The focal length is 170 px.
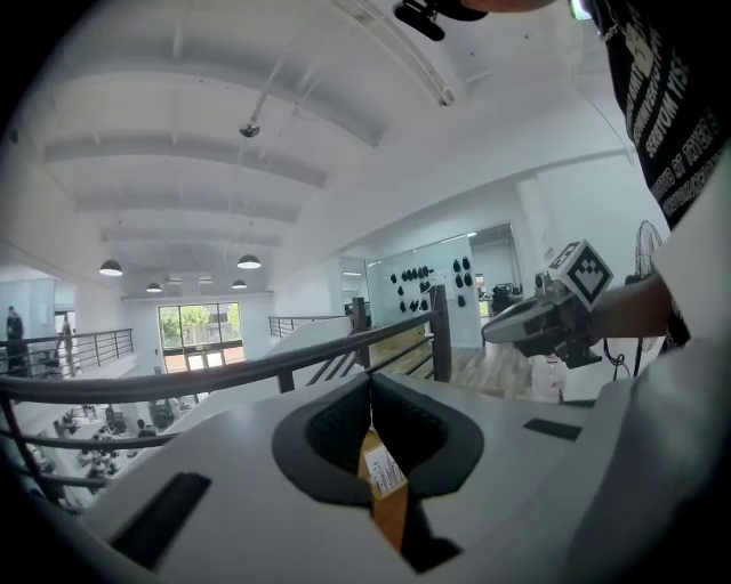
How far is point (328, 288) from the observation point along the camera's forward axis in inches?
143.96

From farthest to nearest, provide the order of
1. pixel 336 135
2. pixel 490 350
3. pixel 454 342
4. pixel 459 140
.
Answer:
pixel 454 342 > pixel 490 350 > pixel 336 135 > pixel 459 140

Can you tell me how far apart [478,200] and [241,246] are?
6.209 m

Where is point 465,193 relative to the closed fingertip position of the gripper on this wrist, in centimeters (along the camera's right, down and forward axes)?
(103.3, -108.9, 143.3)

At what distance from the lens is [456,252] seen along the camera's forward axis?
132.65 inches

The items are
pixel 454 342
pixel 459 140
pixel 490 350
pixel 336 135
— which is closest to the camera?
pixel 459 140

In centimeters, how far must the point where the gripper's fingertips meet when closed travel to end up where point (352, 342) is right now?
80.0

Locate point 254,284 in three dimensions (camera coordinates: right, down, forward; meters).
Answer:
(-3.929, -0.215, 5.391)

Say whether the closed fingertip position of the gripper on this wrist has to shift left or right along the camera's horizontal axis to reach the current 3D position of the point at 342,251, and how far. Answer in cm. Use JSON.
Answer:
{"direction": "left", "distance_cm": 48.9}

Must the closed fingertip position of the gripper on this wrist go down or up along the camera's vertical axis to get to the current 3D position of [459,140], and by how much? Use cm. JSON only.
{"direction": "up", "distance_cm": 170.7}

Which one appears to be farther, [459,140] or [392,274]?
[392,274]

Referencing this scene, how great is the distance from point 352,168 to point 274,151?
1.365 metres

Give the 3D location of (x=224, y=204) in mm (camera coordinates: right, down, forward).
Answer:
(-3202, -1940, 2987)

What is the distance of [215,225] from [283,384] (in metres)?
4.998

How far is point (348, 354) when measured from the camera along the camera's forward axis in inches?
101.54

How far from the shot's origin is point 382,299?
479.9cm

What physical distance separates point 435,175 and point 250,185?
133.60 inches

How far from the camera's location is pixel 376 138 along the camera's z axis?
85.79 inches

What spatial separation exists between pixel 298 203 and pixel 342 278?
2163 millimetres

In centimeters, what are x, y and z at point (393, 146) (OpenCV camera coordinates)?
(37.7, -206.9, 203.2)

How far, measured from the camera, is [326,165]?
2816 mm

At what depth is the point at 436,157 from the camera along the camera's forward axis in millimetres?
1639

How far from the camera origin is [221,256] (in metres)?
4.527

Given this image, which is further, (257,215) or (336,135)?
(257,215)

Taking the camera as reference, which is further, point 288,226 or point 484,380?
point 288,226

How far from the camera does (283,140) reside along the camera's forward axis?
2036 mm

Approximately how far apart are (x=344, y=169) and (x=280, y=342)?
10.147 feet
